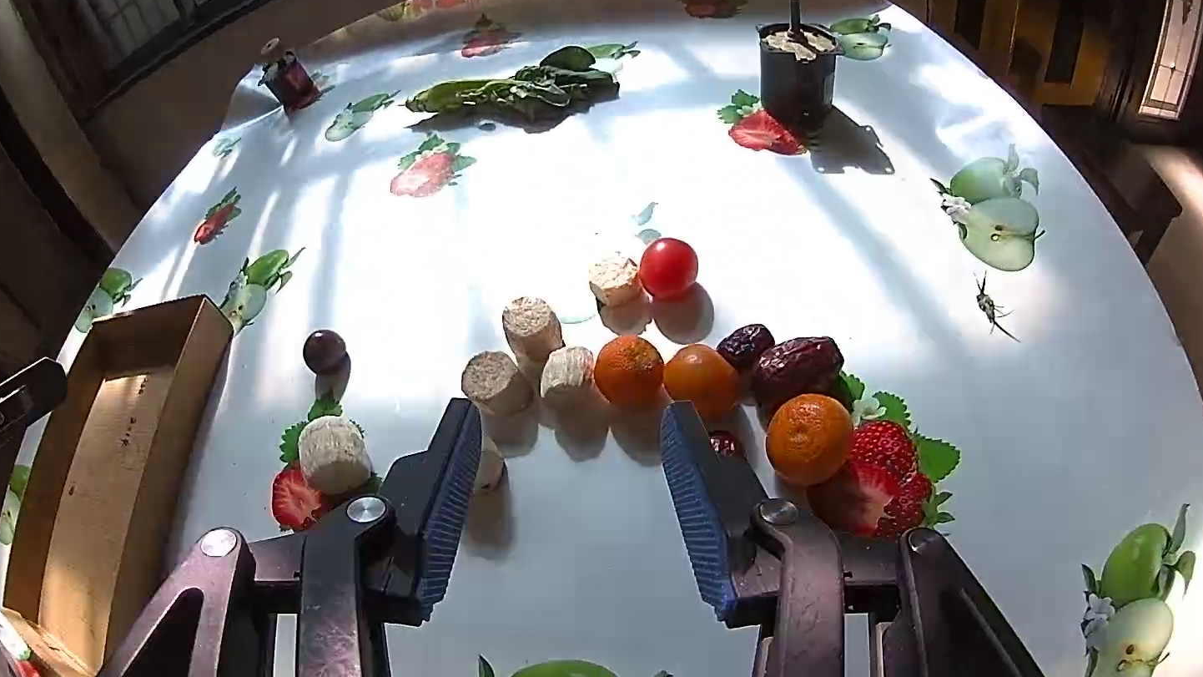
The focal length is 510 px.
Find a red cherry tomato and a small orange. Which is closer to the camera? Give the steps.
Red cherry tomato: at (669, 265), depth ≈ 24.3 cm
Small orange: at (808, 438), depth ≈ 16.6 cm
Depths: 16.6 < 24.3
Closer to the camera: small orange
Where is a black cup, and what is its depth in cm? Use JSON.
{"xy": [794, 88], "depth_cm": 31.4}
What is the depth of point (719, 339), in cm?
23.6
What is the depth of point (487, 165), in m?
0.374
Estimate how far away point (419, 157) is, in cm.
41.0
